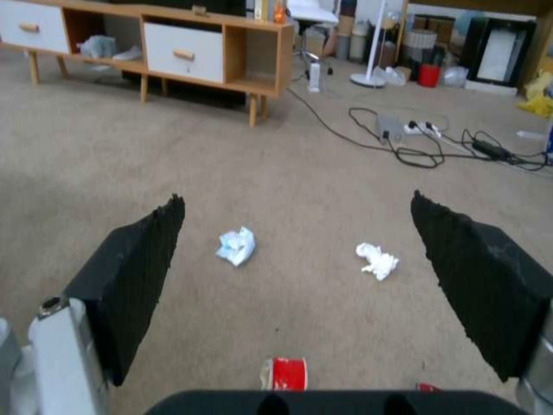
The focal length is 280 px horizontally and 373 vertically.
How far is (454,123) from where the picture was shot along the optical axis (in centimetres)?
190.4

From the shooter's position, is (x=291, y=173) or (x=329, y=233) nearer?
(x=329, y=233)

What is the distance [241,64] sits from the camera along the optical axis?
1.601 metres

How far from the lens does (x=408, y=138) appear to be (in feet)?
5.201

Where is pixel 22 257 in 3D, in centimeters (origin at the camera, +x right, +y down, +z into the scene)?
(-63.6, 9.9, 69.5)

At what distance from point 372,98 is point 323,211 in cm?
150.7

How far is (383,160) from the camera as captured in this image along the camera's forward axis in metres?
1.330

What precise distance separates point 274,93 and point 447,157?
0.920 meters

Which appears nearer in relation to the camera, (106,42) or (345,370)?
(345,370)

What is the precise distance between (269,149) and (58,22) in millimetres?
1316

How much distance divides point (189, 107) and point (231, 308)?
1.261 meters

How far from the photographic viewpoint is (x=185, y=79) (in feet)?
4.930

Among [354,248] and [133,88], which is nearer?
[354,248]

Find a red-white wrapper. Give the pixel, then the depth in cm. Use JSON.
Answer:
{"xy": [284, 374], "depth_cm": 50.1}

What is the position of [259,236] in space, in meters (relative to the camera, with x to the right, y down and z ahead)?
(-0.052, 0.069, 0.837)

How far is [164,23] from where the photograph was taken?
4.863 feet

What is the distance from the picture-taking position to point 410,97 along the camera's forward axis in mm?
2337

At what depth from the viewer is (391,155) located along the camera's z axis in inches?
54.59
